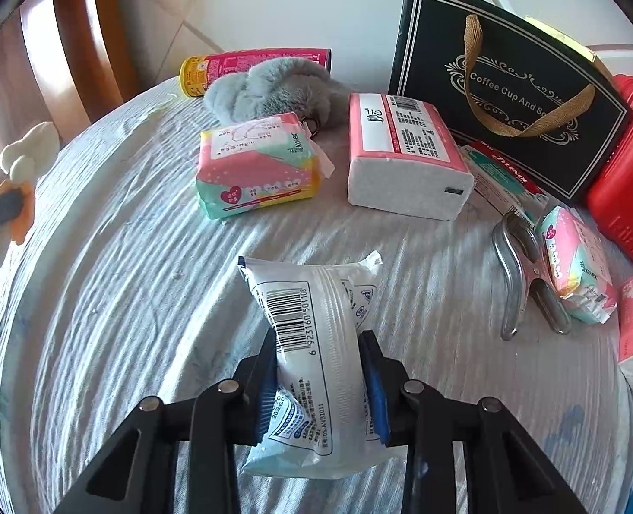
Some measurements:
| further back: the spot at pixel (x=479, y=231) or the spot at pixel (x=214, y=156) | The spot at pixel (x=479, y=231) |
| dist the spot at pixel (x=302, y=88) to the spot at pixel (x=244, y=318) | 8 inches |
| the spot at pixel (x=302, y=88) depth value | 8 inches |
| camera depth of the spot at pixel (x=358, y=372) | 4 inches |
| spatial distance the spot at pixel (x=214, y=156) to the spot at pixel (x=394, y=370) | 6 inches |
